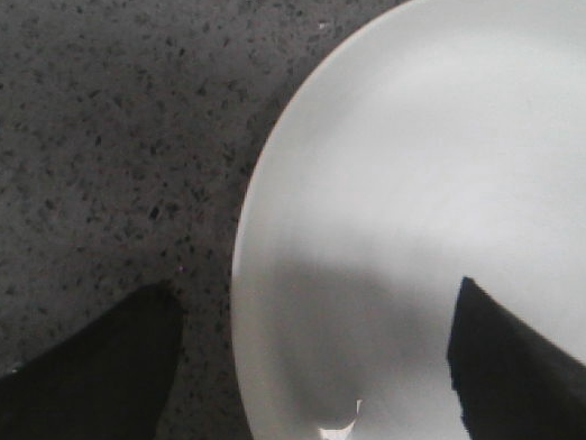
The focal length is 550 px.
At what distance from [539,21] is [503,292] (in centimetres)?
8.9

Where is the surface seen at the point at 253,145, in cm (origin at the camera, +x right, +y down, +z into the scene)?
(-1.2, -2.3, 16.9)

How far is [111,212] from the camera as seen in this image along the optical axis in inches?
6.29

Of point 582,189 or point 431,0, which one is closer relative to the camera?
point 431,0

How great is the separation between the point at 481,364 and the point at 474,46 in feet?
0.367

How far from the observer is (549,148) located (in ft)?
0.605

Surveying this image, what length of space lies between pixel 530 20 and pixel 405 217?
0.250 ft

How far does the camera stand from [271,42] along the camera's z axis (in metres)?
0.174

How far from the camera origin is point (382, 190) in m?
0.172

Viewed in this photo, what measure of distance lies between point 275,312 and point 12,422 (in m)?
0.094

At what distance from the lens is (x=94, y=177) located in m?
0.160

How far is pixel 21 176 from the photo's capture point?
157 mm

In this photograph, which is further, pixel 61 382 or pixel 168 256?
pixel 168 256

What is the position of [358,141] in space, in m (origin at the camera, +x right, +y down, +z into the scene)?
(0.020, -0.024, 0.169)

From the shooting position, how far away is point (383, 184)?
0.564 feet

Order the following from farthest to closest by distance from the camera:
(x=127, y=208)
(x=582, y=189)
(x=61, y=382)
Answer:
(x=582, y=189) > (x=127, y=208) > (x=61, y=382)

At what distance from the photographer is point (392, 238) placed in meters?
0.171

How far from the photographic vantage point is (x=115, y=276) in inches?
6.21

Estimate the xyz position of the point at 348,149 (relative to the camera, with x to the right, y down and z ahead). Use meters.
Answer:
(0.017, -0.022, 0.168)

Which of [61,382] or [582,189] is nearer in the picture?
[61,382]

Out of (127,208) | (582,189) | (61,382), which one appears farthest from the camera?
(582,189)

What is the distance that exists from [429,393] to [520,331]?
0.260 ft

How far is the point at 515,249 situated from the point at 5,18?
0.170 m
